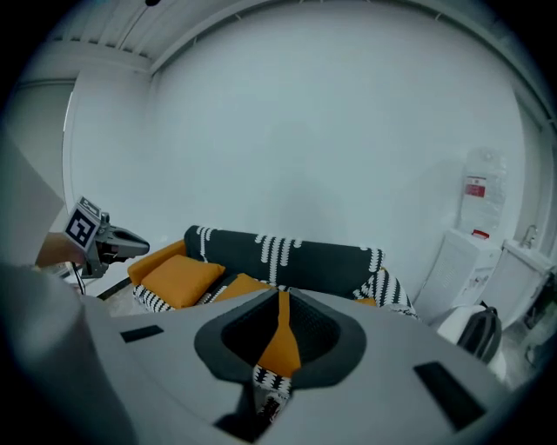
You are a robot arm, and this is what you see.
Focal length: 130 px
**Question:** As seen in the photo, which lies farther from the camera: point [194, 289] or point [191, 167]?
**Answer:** point [191, 167]

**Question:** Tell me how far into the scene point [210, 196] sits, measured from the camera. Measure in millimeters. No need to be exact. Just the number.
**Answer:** 922

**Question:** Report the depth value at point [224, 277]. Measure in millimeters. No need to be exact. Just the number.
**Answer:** 860

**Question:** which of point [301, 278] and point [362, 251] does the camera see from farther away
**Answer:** point [301, 278]

